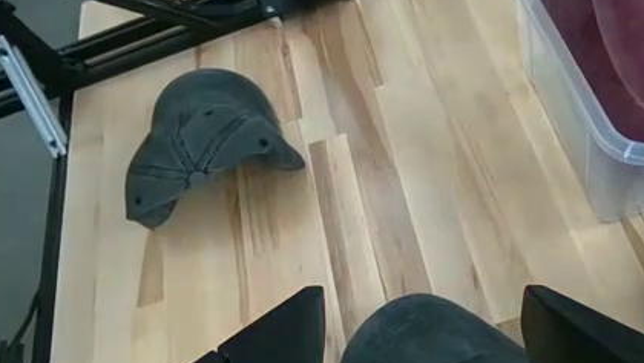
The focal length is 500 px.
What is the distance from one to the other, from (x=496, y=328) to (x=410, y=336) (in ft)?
0.257

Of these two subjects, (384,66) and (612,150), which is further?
(384,66)

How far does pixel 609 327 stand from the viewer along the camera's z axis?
74 mm

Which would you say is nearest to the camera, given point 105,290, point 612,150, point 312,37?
point 612,150

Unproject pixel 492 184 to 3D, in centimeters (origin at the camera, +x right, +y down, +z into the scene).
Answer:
(16.7, 0.3, 46.8)

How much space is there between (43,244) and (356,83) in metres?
0.415

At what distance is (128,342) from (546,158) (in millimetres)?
459

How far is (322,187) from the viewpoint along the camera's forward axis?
534 millimetres

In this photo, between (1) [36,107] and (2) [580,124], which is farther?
(1) [36,107]

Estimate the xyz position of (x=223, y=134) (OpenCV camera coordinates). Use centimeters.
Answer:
(-9.2, -4.4, 49.4)

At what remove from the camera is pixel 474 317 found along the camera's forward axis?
0.400 metres

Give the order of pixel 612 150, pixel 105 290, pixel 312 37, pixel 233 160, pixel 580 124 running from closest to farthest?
pixel 612 150, pixel 580 124, pixel 233 160, pixel 105 290, pixel 312 37

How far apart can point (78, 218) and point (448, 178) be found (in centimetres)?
44.3

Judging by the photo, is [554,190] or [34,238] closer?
[554,190]

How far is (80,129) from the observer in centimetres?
71.1

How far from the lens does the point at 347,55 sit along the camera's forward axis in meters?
0.616

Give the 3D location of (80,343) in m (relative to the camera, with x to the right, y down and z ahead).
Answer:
(-0.250, 0.171, 0.538)

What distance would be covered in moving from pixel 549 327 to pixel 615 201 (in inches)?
14.34

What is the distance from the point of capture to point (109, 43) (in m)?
0.754

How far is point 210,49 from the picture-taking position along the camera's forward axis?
2.301 ft

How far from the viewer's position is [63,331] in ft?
1.815

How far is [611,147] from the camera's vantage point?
0.297 meters

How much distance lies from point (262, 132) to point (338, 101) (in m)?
0.123
